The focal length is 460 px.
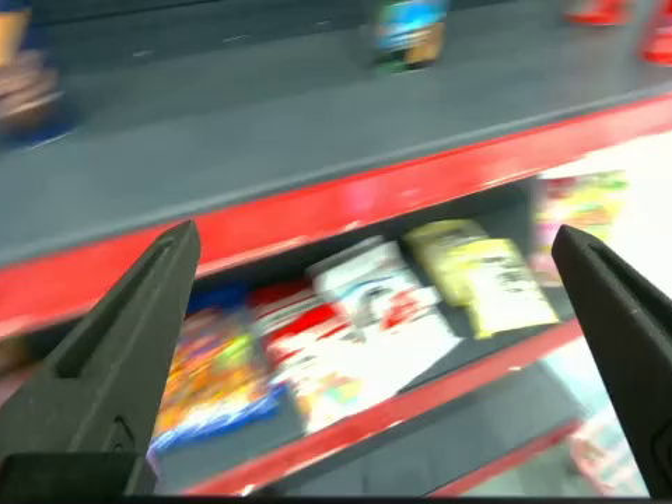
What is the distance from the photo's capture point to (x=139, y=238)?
0.310 metres

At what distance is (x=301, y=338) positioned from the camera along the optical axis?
26.44 inches

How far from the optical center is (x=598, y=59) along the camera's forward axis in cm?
49.6

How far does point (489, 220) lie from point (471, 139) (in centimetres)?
56.5

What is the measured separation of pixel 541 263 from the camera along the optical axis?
0.770 m

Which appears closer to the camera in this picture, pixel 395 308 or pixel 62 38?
pixel 62 38

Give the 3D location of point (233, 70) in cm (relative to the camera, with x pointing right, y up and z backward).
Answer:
(-11.1, 19.5, -50.0)

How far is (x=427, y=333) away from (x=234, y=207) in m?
0.455

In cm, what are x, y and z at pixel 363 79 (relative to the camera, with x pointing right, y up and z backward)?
(2.8, 17.6, -47.1)

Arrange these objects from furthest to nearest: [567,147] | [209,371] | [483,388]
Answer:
[483,388] → [209,371] → [567,147]

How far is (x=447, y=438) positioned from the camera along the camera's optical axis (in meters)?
0.972

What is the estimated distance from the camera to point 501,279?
2.526 feet

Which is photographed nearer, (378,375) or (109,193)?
(109,193)

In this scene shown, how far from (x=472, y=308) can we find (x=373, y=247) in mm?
194

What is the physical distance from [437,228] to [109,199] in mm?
645

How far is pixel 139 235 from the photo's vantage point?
1.018 feet

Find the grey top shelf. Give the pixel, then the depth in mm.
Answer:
(248,140), 389 mm

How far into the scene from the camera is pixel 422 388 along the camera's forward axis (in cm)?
66.4
